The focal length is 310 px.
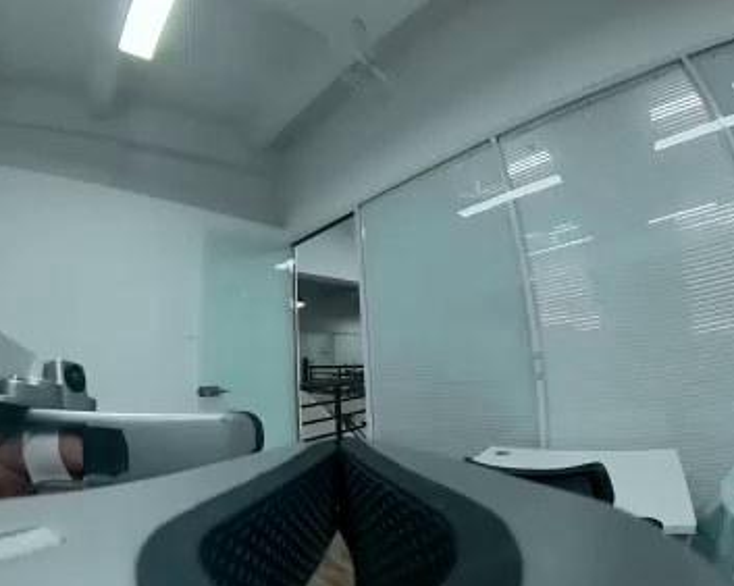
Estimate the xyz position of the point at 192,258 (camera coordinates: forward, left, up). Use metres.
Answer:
(2.356, 1.433, 0.283)

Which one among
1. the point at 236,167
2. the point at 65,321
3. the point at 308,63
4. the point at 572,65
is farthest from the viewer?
the point at 236,167

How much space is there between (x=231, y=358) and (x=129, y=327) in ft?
2.796

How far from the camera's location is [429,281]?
193.0 centimetres

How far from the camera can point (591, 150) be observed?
51.92 inches

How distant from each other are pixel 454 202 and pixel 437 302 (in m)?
0.624

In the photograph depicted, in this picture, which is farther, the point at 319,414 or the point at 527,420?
the point at 319,414

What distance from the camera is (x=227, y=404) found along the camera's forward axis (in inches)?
93.52

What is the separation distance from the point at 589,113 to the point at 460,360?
4.932 feet

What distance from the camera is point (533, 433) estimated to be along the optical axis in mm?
1423

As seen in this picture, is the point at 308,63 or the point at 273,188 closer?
the point at 308,63

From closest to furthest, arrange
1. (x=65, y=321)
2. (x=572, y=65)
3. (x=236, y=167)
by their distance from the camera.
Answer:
(x=572, y=65) < (x=65, y=321) < (x=236, y=167)

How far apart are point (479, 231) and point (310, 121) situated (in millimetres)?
2102

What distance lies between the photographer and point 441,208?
6.303 ft

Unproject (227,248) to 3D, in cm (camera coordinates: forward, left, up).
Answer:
(258.7, 122.0, 39.4)

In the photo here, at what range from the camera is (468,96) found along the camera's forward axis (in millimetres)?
1816

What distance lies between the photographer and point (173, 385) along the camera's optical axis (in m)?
2.107

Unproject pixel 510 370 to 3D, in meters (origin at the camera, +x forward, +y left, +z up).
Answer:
(1.544, -0.749, -0.405)

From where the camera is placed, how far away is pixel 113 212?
195.0cm

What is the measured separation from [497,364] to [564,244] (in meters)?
0.705

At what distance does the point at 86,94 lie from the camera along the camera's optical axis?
70.91 inches

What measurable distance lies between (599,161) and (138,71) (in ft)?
10.677

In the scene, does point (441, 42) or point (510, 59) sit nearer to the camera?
point (510, 59)
